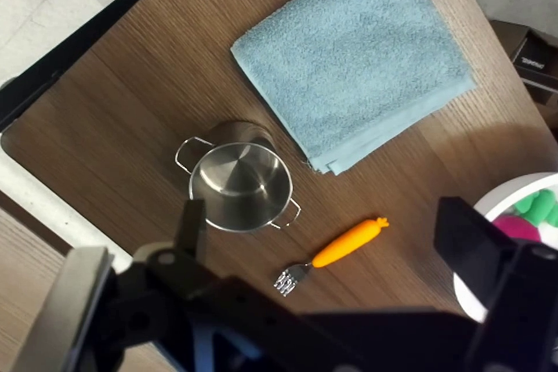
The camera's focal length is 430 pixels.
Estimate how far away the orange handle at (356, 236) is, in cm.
48.4
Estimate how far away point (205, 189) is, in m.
0.435
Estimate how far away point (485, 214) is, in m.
0.410
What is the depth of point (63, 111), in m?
0.408
